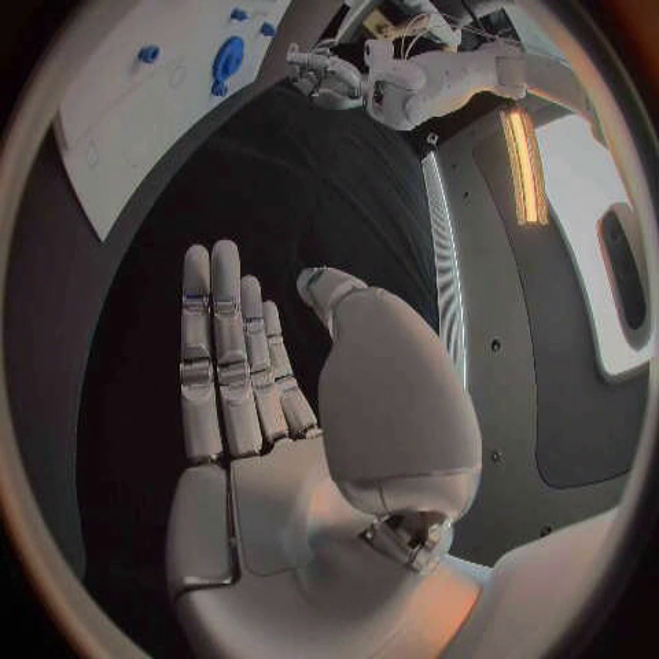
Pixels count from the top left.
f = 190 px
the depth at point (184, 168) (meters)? approximately 0.213 meters
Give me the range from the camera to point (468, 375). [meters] approximately 1.468 meters
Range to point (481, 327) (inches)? approximately 58.2 inches
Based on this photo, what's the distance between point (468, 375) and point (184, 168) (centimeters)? approximately 215.3 centimeters
